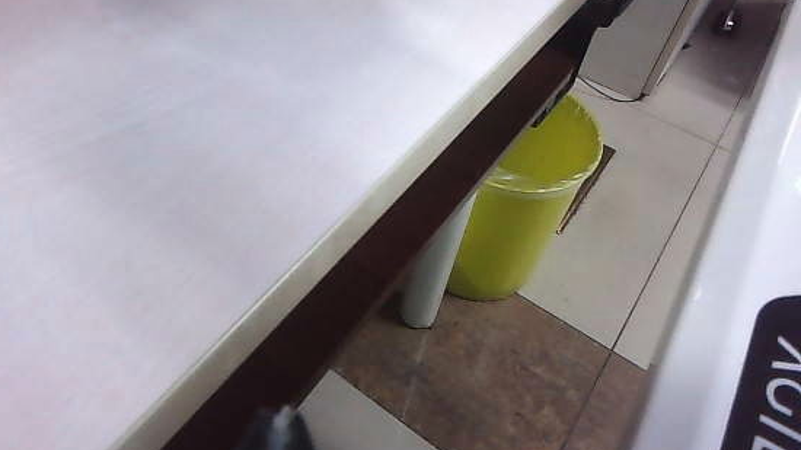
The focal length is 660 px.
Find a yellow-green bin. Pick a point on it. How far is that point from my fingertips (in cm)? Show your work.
Where the fingertips would meet: pixel (282, 434), depth ≈ 9.5 cm
Yellow-green bin: pixel (527, 192), depth ≈ 87.6 cm
Ahead = object depth - fingertip depth = 87.6 - 9.5 = 78.1 cm
Right of the fingertips ≈ 24.8 cm
Down from the fingertips ≈ -0.7 cm
Total distance = √(ahead² + right² + down²) = √(78.1² + 24.8² + (-0.7)²) = 81.9 cm
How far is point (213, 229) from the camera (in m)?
0.223
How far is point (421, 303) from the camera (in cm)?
96.7
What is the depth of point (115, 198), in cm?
22.9
